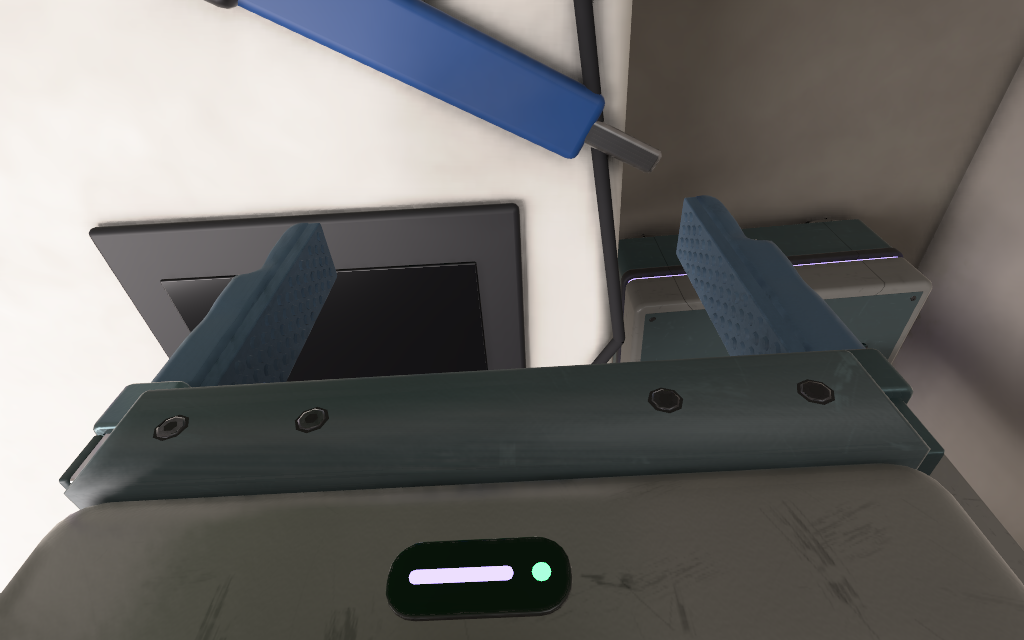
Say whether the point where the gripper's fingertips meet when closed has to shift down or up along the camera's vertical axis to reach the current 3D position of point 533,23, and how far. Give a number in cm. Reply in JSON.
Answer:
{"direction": "up", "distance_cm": 7.4}

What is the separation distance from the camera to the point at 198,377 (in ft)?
0.33

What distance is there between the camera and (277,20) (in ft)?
0.54

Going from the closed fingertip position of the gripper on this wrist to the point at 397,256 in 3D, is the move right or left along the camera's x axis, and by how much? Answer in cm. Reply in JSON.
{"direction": "left", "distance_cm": 4.7}

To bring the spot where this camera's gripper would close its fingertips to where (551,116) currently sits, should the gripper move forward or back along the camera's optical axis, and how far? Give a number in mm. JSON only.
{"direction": "forward", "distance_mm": 23}

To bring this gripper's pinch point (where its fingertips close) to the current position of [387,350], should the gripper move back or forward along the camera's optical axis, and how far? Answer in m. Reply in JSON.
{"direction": "forward", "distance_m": 0.093}

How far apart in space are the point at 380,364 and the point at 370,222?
0.08 m

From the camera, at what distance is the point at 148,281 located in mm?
226

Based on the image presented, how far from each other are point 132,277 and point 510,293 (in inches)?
6.56

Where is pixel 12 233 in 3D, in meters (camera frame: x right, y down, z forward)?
(-0.211, -0.037, 0.216)

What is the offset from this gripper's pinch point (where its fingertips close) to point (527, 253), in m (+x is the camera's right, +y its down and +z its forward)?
(0.010, -0.004, 0.068)

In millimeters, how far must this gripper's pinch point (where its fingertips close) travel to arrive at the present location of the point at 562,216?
65

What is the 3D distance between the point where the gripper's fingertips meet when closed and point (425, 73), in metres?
0.07

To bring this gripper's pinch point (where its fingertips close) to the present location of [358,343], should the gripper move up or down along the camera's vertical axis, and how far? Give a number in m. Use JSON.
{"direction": "down", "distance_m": 0.038}

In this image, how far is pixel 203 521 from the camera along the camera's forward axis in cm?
6.0

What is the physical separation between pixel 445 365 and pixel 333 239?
0.278ft

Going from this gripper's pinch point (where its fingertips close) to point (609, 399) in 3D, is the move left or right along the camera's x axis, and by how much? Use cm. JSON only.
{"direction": "right", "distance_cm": 1.7}

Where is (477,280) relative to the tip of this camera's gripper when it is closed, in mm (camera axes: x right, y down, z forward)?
(-13, 8, 68)

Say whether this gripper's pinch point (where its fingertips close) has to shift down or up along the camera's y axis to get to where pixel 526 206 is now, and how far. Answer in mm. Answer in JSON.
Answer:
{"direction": "up", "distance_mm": 22}

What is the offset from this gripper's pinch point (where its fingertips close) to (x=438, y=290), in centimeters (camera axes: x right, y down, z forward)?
(-3.0, 1.3, 7.1)
